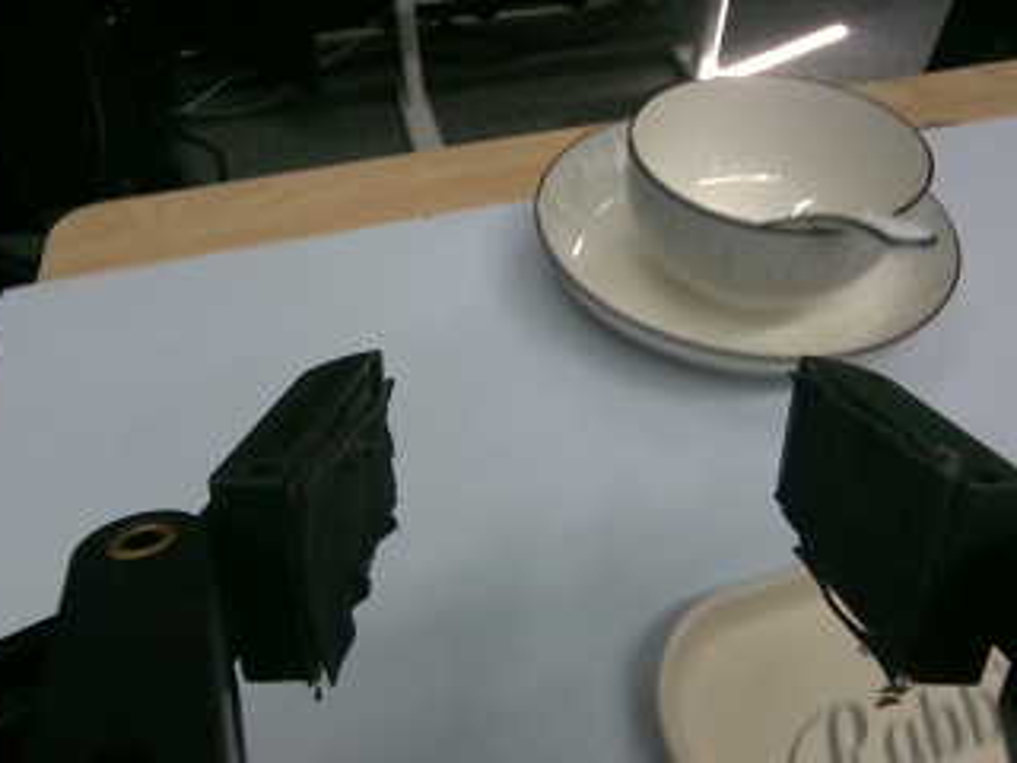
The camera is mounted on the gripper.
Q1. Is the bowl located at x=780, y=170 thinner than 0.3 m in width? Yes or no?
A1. yes

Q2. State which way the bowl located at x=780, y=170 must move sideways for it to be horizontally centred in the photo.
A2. left

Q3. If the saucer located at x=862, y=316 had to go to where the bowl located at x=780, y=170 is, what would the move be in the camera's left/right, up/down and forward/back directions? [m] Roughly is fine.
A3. left 0.02 m; up 0.07 m; forward 0.03 m

